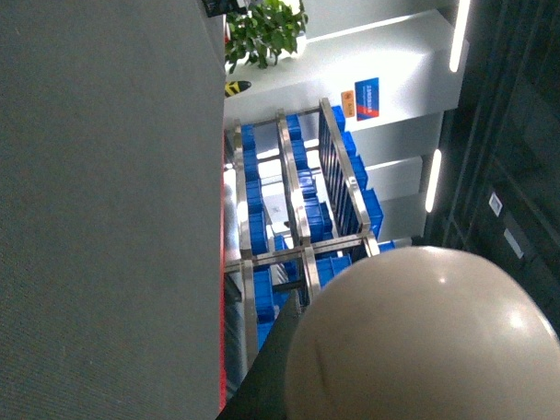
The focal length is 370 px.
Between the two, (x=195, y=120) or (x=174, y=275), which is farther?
(x=195, y=120)

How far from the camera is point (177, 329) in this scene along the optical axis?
491mm

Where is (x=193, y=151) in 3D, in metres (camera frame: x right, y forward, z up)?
(-0.172, 0.749, 0.117)

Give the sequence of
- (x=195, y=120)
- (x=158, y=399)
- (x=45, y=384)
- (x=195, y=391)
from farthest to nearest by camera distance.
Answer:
(x=195, y=120)
(x=195, y=391)
(x=158, y=399)
(x=45, y=384)

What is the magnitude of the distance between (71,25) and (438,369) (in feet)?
1.531

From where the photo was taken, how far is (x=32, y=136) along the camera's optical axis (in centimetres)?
30.1

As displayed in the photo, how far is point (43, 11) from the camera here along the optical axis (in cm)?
35.2

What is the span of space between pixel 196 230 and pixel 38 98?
373 millimetres

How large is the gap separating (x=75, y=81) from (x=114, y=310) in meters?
0.231

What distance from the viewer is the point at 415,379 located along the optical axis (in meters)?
0.066

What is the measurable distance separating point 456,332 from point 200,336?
55.0cm

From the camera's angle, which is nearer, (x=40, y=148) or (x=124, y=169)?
(x=40, y=148)

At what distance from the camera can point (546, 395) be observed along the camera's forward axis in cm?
6.4

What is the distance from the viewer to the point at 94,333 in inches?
12.59

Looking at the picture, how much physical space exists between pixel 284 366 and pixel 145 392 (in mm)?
358

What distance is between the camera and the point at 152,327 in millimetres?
425

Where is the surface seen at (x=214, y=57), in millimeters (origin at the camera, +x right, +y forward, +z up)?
(-206, 1177, 479)

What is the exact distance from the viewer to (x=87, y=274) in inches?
12.95

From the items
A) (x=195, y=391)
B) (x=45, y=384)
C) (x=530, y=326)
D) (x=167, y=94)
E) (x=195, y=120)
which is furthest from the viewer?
(x=195, y=120)

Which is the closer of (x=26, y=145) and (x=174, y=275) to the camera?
(x=26, y=145)

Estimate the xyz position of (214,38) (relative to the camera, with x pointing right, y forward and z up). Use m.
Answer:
(-0.219, 1.254, 0.575)

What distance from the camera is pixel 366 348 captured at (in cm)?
7.1

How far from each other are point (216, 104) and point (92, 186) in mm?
764
